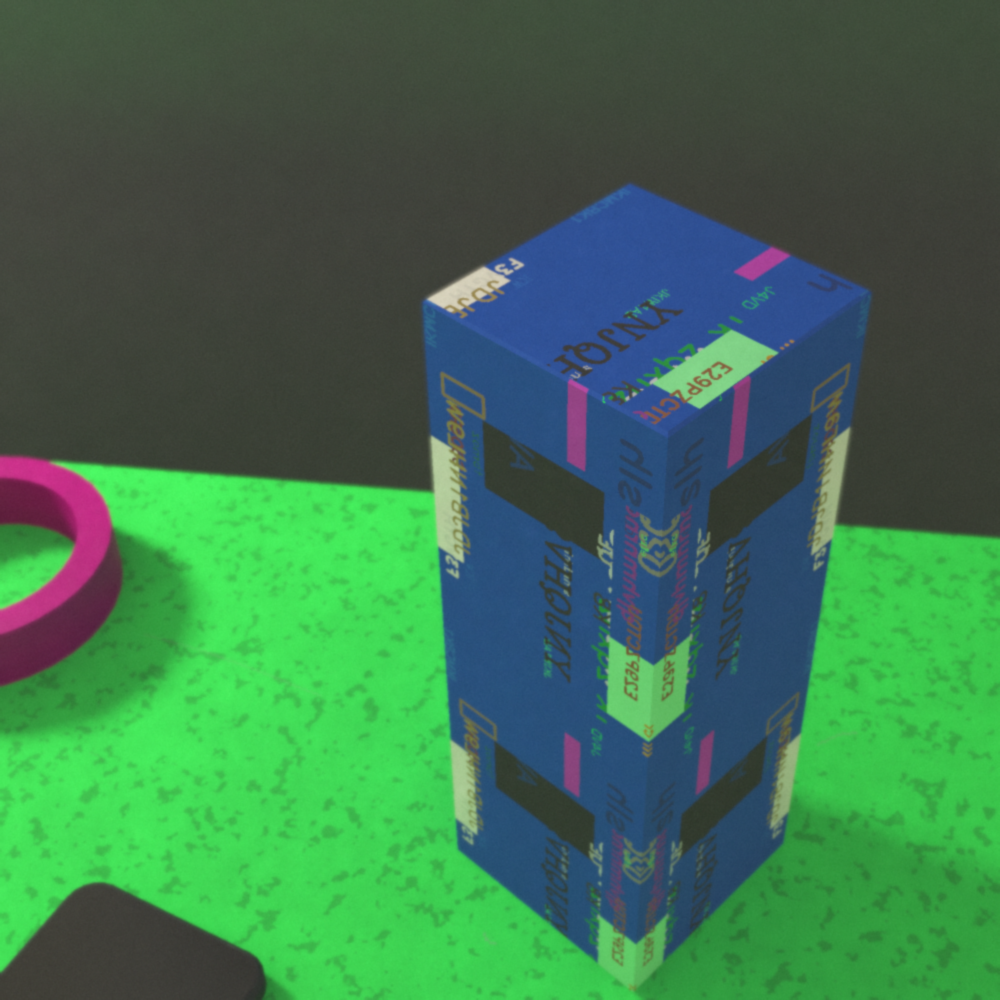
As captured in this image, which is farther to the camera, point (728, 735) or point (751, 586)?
point (728, 735)

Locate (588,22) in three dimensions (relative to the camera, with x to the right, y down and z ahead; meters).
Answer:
(0.040, -0.217, 0.708)

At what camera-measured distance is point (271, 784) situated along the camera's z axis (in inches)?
20.07

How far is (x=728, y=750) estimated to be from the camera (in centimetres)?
41.7

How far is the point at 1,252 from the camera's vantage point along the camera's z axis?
0.842 meters

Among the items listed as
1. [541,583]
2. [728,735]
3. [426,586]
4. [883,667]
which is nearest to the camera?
[541,583]

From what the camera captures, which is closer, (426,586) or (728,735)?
(728,735)

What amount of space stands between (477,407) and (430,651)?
0.687 feet

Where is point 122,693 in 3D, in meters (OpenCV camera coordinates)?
(-0.131, 0.067, 0.541)

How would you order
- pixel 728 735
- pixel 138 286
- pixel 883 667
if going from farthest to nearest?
1. pixel 138 286
2. pixel 883 667
3. pixel 728 735

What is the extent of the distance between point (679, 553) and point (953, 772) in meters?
0.212

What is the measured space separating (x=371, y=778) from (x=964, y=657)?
210 mm

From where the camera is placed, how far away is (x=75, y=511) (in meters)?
0.578

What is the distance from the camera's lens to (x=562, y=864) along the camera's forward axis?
44.1 centimetres

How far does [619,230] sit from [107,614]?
280 mm

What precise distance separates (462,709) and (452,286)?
0.135 meters

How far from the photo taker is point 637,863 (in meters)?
0.410

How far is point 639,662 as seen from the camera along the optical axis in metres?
0.362

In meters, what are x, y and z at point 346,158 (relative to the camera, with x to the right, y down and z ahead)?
(-0.076, -0.169, 0.773)

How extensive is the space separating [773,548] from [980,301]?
1.458 ft

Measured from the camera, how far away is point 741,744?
1.384 feet

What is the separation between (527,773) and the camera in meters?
0.429
